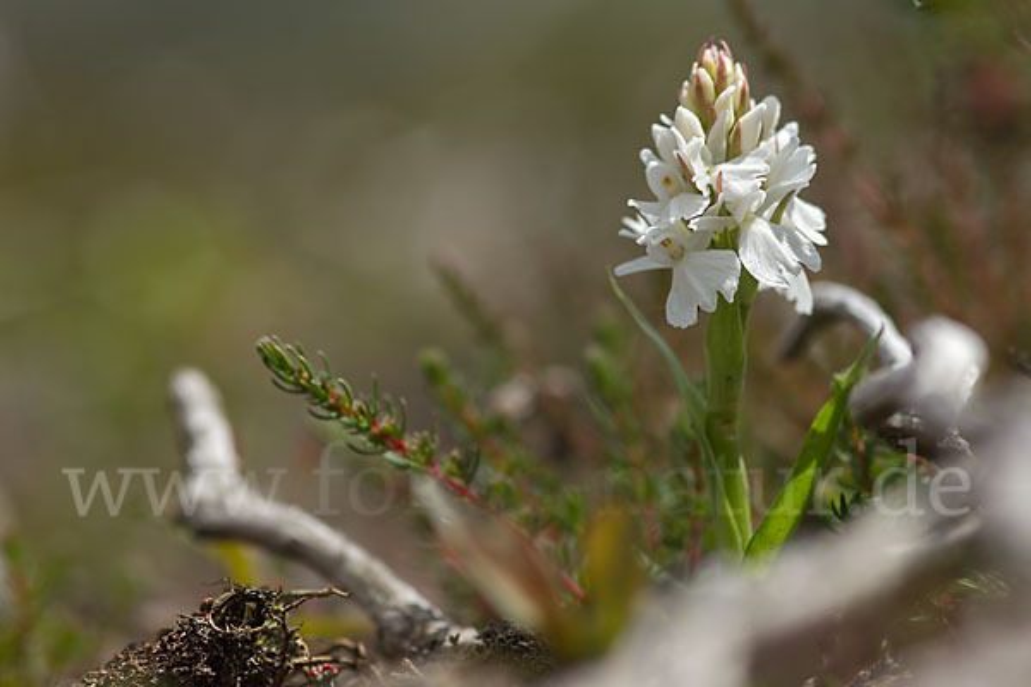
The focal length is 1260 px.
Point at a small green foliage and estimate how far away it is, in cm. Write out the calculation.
Position in the image: (698, 430)
Opposite edges: (609, 275), (743, 550)
Apparent size = sqrt((743 - 609)^2 + (550 - 275)^2) = 306 px
Physical size: about 5.7 cm
Depth = focal length * physical size / apparent size = 1260 * 5.7 / 306 = 23.5 cm
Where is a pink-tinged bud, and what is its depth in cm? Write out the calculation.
Position in the image: (715, 85)
Opposite edges: (707, 129), (719, 42)
Apparent size = sqrt((719 - 707)^2 + (129 - 42)^2) = 88 px
Physical size: about 1.6 cm
Depth = focal length * physical size / apparent size = 1260 * 1.6 / 88 = 22.9 cm
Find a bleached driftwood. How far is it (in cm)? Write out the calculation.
Position in the image: (289, 524)
Opposite edges: (169, 390), (440, 644)
Apparent size = sqrt((440 - 169)^2 + (644 - 390)^2) = 371 px
Physical size: about 8.3 cm
Depth = focal length * physical size / apparent size = 1260 * 8.3 / 371 = 28.2 cm
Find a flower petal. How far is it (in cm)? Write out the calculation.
Position in the image: (701, 284)
Opposite edges: (667, 320), (732, 251)
Apparent size = sqrt((732 - 667)^2 + (320 - 251)^2) = 95 px
Physical size: about 1.7 cm
Depth = focal length * physical size / apparent size = 1260 * 1.7 / 95 = 22.5 cm
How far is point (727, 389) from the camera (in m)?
0.238
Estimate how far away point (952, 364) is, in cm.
23.0
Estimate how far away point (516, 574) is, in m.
0.191
